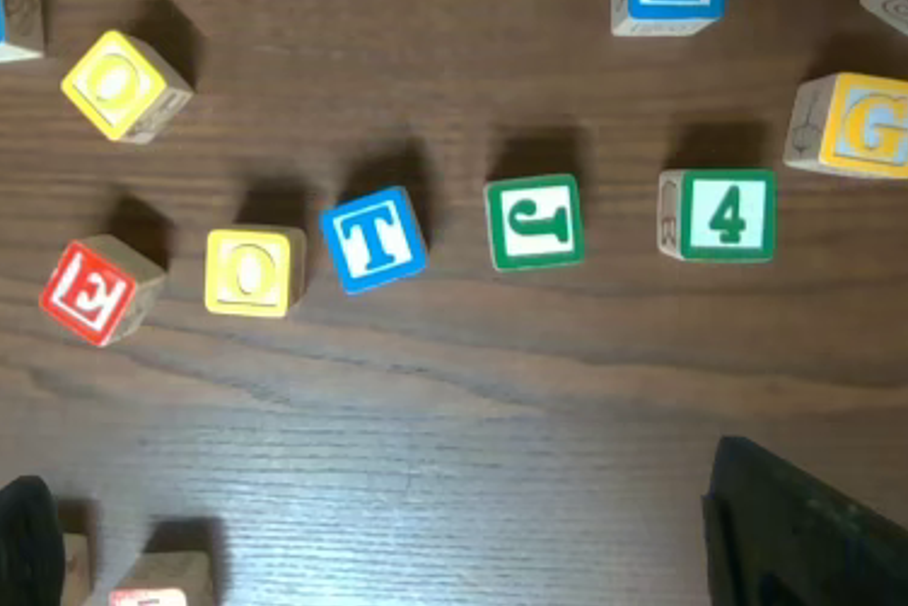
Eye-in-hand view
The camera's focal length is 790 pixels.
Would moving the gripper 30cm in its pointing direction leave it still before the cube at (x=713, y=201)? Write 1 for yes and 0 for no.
0

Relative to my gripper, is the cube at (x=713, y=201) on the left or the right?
My answer: right.

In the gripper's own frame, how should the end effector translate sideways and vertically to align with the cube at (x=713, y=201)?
The gripper should go 11.6cm right and 2.6cm down.

